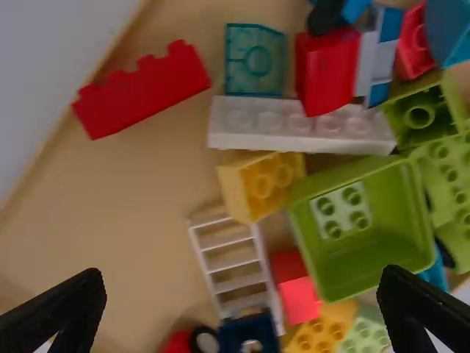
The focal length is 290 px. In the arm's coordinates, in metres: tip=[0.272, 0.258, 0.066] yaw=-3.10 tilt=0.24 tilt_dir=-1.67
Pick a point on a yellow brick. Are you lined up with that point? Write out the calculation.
Yellow brick: pixel (256, 187)
Going straight down, the gripper lands at: (238, 218)
Offset right in the image ≈ 0.010 m
Offset up in the image ≈ 0.018 m
Image right, in the arm's axes = (cos(yaw), sin(yaw)) = (cos(-3.10), sin(-3.10)) = (-0.999, -0.042)
Image up, in the arm's axes = (-sin(yaw), cos(yaw)) = (0.042, -0.999)
Move = offset right × image right + offset up × image up = 0.010 × (-0.999, -0.042) + 0.018 × (0.042, -0.999) = (-0.009, -0.018) m
Target = tip + move = (0.272, 0.258) + (-0.009, -0.018) = (0.263, 0.240) m
Length of the move = √((-0.009)² + (-0.018)²) = 0.02012 m
Lined up (within 0.02 m)? 0.02012 ≥ 0.02, so no
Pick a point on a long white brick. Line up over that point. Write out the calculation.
Long white brick: pixel (301, 126)
Going straight down, the gripper lands at: (238, 218)
Offset right in the image ≈ 0.033 m
Offset up in the image ≈ 0.049 m
Image right, in the arm's axes = (cos(yaw), sin(yaw)) = (cos(-3.10), sin(-3.10)) = (-0.999, -0.042)
Image up, in the arm's axes = (-sin(yaw), cos(yaw)) = (0.042, -0.999)
Move = offset right × image right + offset up × image up = 0.033 × (-0.999, -0.042) + 0.049 × (0.042, -0.999) = (-0.031, -0.050) m
Target = tip + move = (0.272, 0.258) + (-0.031, -0.050) = (0.241, 0.208) m
Length of the move = √((-0.031)² + (-0.050)²) = 0.059 m
Lined up before moving (within 0.02 m)? 0.059 ≥ 0.02, so no
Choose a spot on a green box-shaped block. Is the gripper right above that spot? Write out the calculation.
Green box-shaped block: pixel (366, 227)
Going straight down, the gripper lands at: (238, 218)
Offset right in the image ≈ 0.076 m
Offset up in the image ≈ -0.010 m
Image right, in the arm's axes = (cos(yaw), sin(yaw)) = (cos(-3.10), sin(-3.10)) = (-0.999, -0.042)
Image up, in the arm's axes = (-sin(yaw), cos(yaw)) = (0.042, -0.999)
Move = offset right × image right + offset up × image up = 0.076 × (-0.999, -0.042) + (-0.010) × (0.042, -0.999) = (-0.076, 0.007) m
Target = tip + move = (0.272, 0.258) + (-0.076, 0.007) = (0.196, 0.265) m
Length of the move = √((-0.076)² + 0.007²) = 0.076 m
Lined up (within 0.02 m)? 0.076 ≥ 0.02, so no
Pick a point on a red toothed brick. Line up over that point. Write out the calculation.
Red toothed brick: pixel (143, 92)
Going straight down, the gripper lands at: (238, 218)
Offset right in the image ≈ -0.044 m
Offset up in the image ≈ 0.066 m
Image right, in the arm's axes = (cos(yaw), sin(yaw)) = (cos(-3.10), sin(-3.10)) = (-0.999, -0.042)
Image up, in the arm's axes = (-sin(yaw), cos(yaw)) = (0.042, -0.999)
Move = offset right × image right + offset up × image up = -0.044 × (-0.999, -0.042) + 0.066 × (0.042, -0.999) = (0.047, -0.064) m
Target = tip + move = (0.272, 0.258) + (0.047, -0.064) = (0.319, 0.194) m
Length of the move = √(0.047² + (-0.064)²) = 0.079 m
Lined up before moving (within 0.02 m)? 0.079 ≥ 0.02, so no
